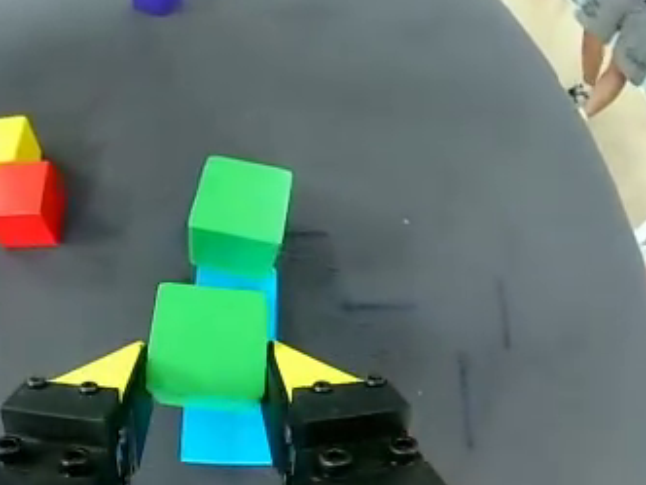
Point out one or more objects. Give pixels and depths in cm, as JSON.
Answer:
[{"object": "green cube", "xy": [211, 339], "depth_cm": 9.4}]

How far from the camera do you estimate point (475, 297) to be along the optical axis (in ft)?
0.676

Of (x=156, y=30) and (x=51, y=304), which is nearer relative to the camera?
(x=51, y=304)

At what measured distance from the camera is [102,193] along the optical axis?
181 millimetres

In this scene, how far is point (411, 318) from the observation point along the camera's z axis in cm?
19.2

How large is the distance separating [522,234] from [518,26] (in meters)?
0.313

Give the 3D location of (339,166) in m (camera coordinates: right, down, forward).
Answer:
(0.010, -0.041, 0.225)

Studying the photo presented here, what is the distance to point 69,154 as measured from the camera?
18.6 cm

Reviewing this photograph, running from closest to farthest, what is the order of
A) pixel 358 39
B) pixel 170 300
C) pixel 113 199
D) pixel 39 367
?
pixel 170 300 < pixel 39 367 < pixel 113 199 < pixel 358 39

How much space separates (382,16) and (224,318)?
320 millimetres

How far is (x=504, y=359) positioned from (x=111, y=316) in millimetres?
189

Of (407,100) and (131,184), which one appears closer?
(131,184)

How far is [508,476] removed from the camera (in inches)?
6.46

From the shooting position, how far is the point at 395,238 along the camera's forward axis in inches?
8.30

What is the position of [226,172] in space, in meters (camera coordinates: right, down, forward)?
(-0.032, -0.023, 0.134)

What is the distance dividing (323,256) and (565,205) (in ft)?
0.629

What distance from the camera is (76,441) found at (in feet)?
0.201

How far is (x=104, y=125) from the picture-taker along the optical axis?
0.200 m
